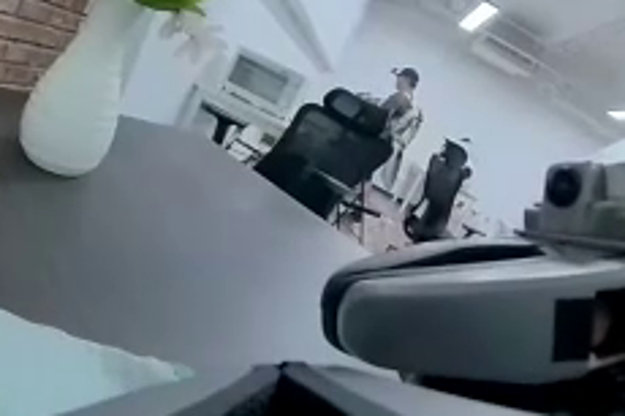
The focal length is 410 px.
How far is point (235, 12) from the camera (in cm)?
216.0
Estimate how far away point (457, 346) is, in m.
0.100
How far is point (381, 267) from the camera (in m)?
0.122
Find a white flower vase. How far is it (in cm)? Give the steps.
Location: (69, 120)
Edges: (51, 65), (119, 99)
Size in the image = √((119 - 51)² + (99 - 65)²) = 76 px
Actual size ≈ 8.1 cm
Distance from the camera = focal length × actual size / size in the image = 410 × 8.1 / 76 = 43.7 cm
